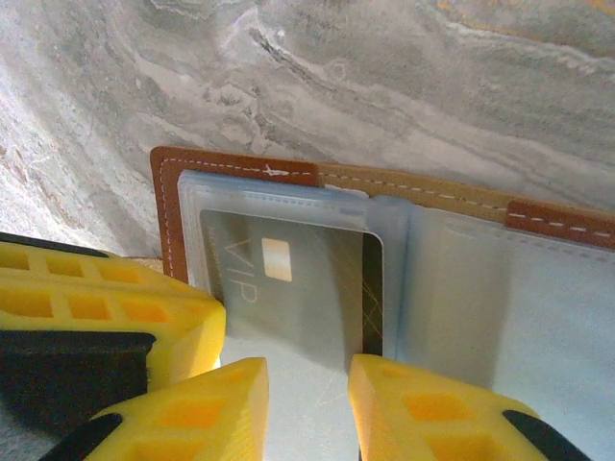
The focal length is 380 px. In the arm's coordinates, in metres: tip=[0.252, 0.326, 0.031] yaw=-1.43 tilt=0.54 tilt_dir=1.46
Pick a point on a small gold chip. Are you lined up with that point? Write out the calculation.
Small gold chip: at (277, 259)
Going straight down, the gripper lands at: (325, 357)
Offset right in the picture ≈ -0.012 m
Offset up in the picture ≈ 0.026 m
Picture right, in the arm's axes = (cos(yaw), sin(yaw)) = (cos(-1.43), sin(-1.43)) = (0.140, -0.990)
Picture up, in the arm's axes = (-sin(yaw), cos(yaw)) = (0.990, 0.140)
Move = offset right × picture right + offset up × picture up = -0.012 × (0.140, -0.990) + 0.026 × (0.990, 0.140) = (0.024, 0.016) m
Goal = tip + move = (0.252, 0.326) + (0.024, 0.016) = (0.276, 0.342) m
Distance to move = √(0.024² + 0.016²) = 0.029 m
Lined up (within 0.02 m)? 0.029 ≥ 0.02, so no
